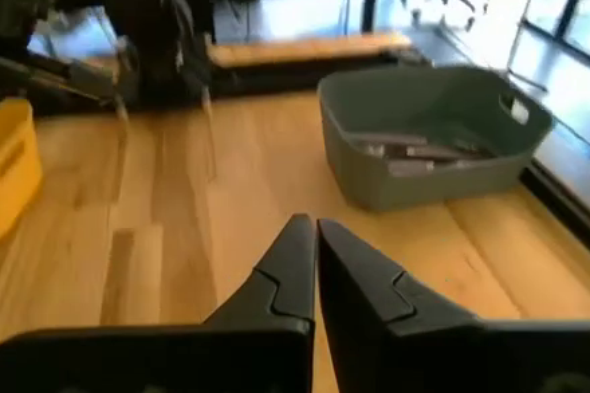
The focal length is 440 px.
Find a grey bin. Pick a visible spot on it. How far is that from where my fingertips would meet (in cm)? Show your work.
Where the fingertips would meet: pixel (324, 232), depth: about 10.9 cm
Grey bin: pixel (405, 99), depth: about 49.6 cm
Ahead = object depth - fingertip depth = 49.6 - 10.9 = 38.7 cm
Right of the fingertips: about 13.1 cm
Down from the fingertips: about -8.5 cm
Total distance = sqrt(ahead^2 + right^2 + down^2) = sqrt(38.7^2 + 13.1^2 + (-8.5)^2) = 41.7 cm
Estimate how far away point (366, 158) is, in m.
0.37
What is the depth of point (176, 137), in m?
0.52
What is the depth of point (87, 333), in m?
0.03
